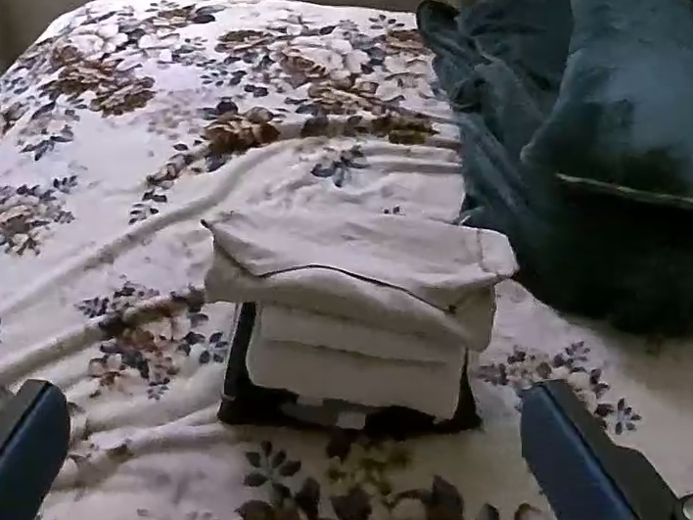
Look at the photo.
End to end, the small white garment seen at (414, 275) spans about 304 millimeters.
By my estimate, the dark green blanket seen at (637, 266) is 734 millimeters from the camera.
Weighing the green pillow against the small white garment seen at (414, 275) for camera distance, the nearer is the small white garment.
